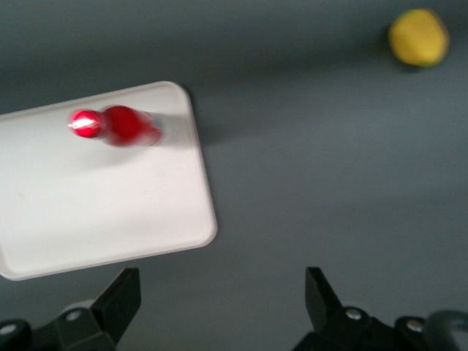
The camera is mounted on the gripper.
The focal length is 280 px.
width (the bottle) - 4.3 centimetres
